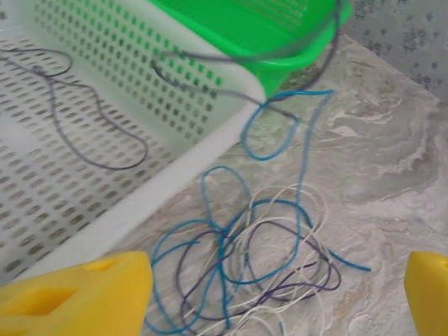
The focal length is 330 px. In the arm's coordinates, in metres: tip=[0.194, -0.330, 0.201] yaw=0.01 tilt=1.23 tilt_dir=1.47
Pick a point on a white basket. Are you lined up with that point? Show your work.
White basket: at (65, 208)
Spot straight below the gripper: below the image
Error right in the image ≈ -0.123 m
Error up in the image ≈ 0.104 m
Image right, in the arm's axes = (cos(yaw), sin(yaw)) = (cos(0.01), sin(0.01)) = (1.000, 0.010)
Image up, in the arm's axes = (-sin(yaw), cos(yaw)) = (-0.010, 1.000)
Move = error right × image right + error up × image up = -0.123 × (1.000, 0.010) + 0.104 × (-0.010, 1.000) = (-0.124, 0.103) m
Goal = tip + move = (0.194, -0.330) + (-0.124, 0.103) = (0.070, -0.227) m
Length of the move = √((-0.124)² + 0.103²) = 0.161 m
Lined up (within 0.02 m)? 0.161 ≥ 0.02, so no
